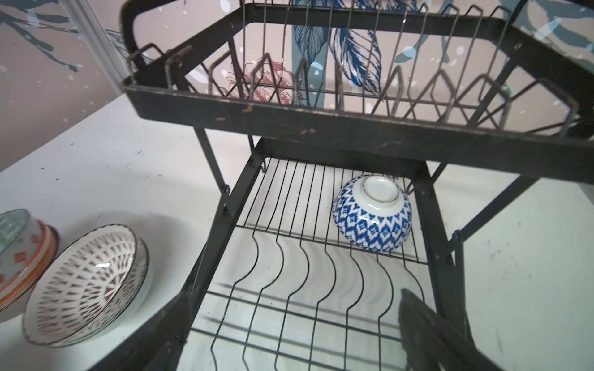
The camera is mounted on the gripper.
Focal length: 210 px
From the fingertips, how far forward (along the gripper axis) is the dish rack seen at (321, 125)? Use m. Return JSON. -> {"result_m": 0.037}
Checking alignment with the dish rack seen at (321, 125): does the arm go left or right? Return JSON. -> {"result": "right"}
My camera shows the dish rack seen at (321, 125); should I move up or down in this frame to point straight at it? Return JSON. -> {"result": "up"}
